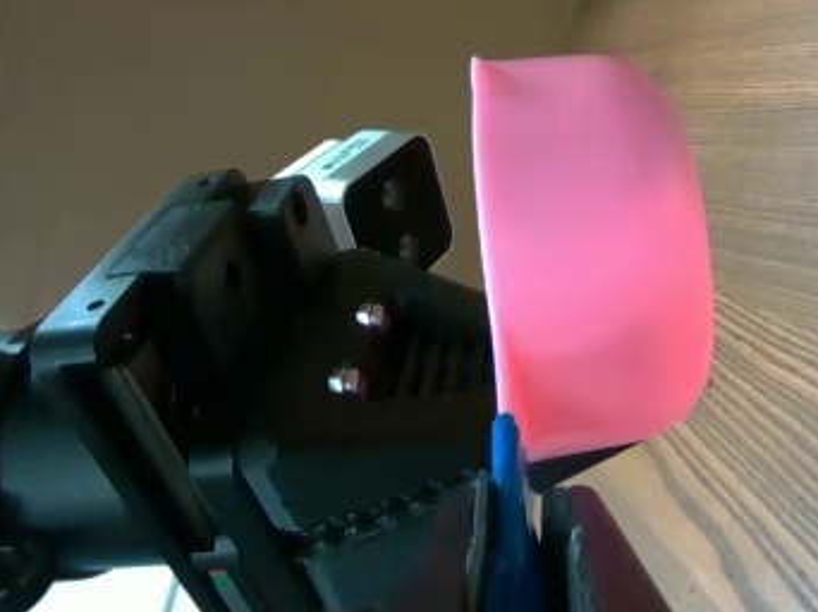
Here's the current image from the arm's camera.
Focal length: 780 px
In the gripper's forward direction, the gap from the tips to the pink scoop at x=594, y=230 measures 3.0 cm.
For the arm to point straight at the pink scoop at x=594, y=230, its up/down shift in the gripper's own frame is 2.6 cm up.
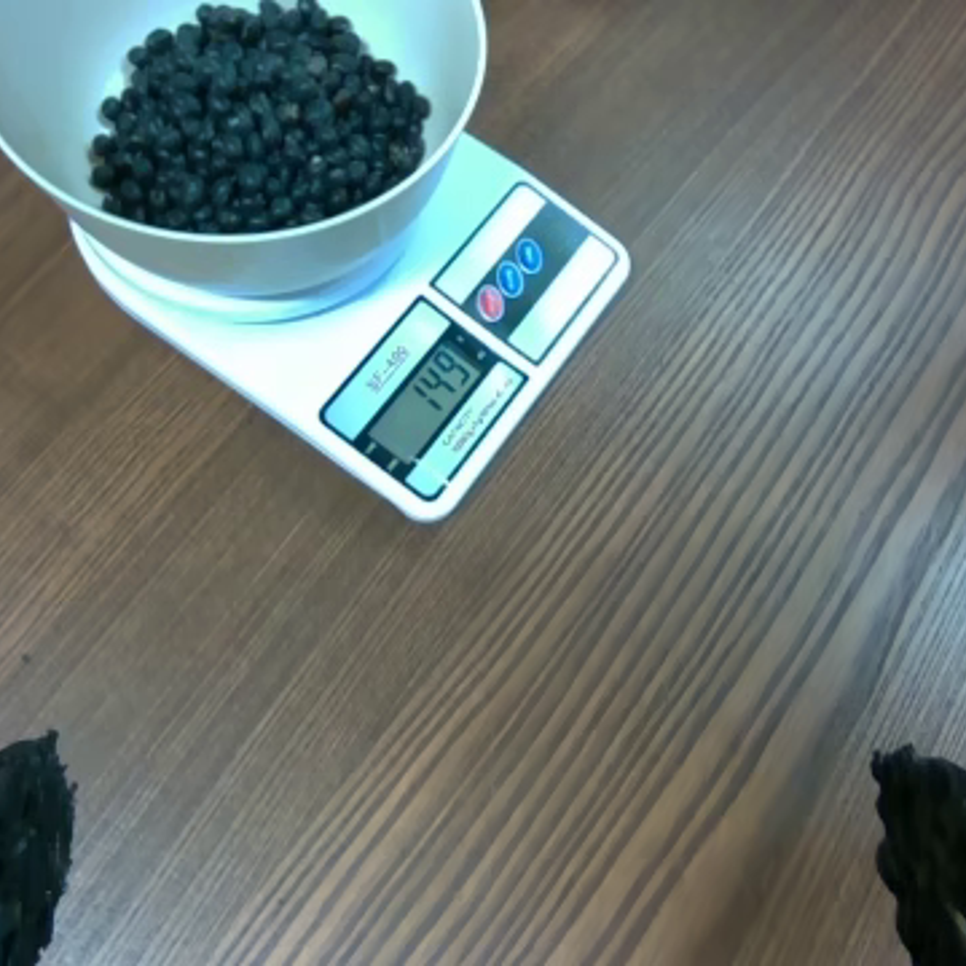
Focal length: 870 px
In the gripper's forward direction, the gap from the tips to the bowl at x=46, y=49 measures 27.1 cm.
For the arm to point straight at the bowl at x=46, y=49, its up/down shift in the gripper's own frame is 7.7 cm up.
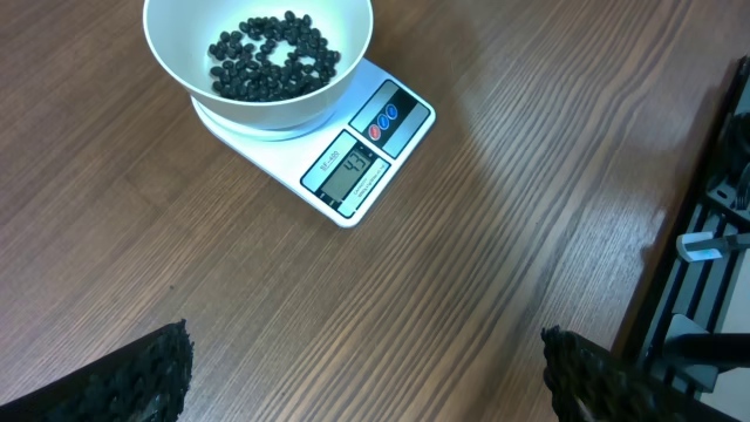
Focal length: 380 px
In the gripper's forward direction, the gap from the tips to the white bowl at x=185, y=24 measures 27.2 cm.
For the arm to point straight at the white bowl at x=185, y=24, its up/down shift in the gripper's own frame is 7.5 cm up.
